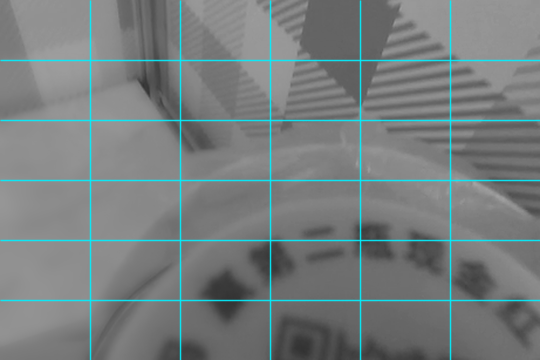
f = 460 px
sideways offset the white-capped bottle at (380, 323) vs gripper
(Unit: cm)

Right by 1.0 cm

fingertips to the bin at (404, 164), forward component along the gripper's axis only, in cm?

17.1 cm

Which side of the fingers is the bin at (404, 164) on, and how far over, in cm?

Right by 6.9 cm

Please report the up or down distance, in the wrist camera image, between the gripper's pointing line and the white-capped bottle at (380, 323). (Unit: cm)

Up by 3.2 cm

